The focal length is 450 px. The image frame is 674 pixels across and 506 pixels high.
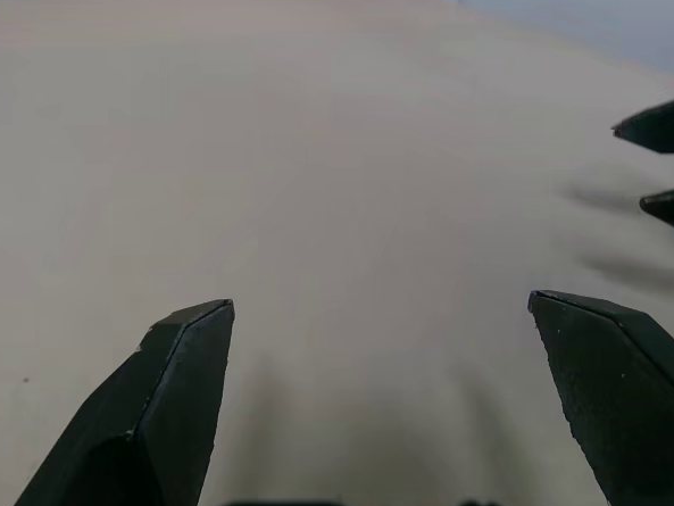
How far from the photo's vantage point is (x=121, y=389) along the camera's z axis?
0.064 m

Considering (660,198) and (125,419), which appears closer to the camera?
(125,419)

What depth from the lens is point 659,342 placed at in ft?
0.230

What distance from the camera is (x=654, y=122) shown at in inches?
9.48

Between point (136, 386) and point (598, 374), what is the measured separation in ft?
0.251

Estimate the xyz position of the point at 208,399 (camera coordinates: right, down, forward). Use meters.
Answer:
(-0.024, 0.028, 0.083)

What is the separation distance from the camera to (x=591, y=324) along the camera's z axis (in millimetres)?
82

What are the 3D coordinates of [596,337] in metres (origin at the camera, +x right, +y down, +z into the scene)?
(0.047, 0.015, 0.080)

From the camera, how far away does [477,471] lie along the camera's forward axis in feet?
0.514

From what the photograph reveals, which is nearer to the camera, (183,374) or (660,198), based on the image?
(183,374)

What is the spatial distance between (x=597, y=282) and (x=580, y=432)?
183 millimetres

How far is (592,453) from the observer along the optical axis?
0.078 m

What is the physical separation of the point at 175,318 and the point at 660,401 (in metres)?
0.079

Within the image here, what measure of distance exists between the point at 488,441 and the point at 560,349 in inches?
3.51

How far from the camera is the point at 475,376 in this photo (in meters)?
0.185

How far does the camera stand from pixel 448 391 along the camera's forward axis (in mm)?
179

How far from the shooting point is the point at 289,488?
0.144 m

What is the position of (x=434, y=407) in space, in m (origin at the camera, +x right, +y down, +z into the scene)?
(0.038, 0.060, 0.174)

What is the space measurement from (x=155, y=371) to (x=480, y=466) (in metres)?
0.134
